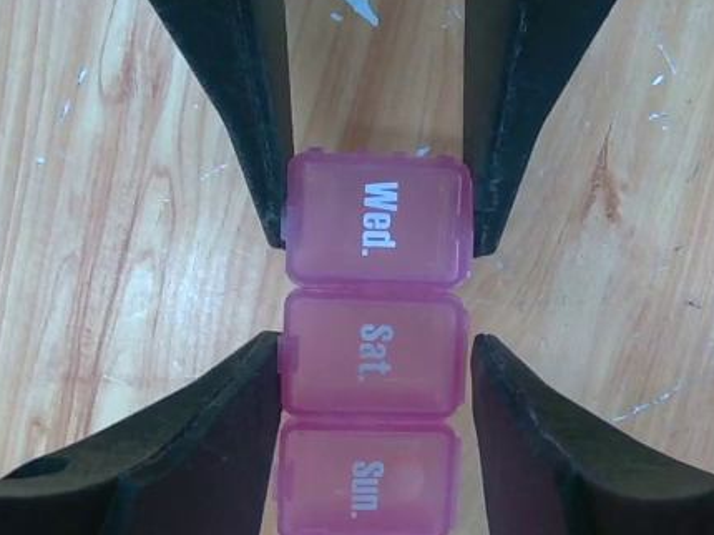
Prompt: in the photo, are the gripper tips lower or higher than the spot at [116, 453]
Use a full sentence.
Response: In the photo, the gripper tips appear higher than the spot at [116, 453].

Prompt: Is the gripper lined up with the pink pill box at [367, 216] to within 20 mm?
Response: no

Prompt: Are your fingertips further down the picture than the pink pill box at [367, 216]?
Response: Yes.

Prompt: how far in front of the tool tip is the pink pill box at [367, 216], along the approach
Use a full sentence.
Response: Along the gripper's pointing direction, the pink pill box at [367, 216] lies ahead of the fingertips by 0.012 m.

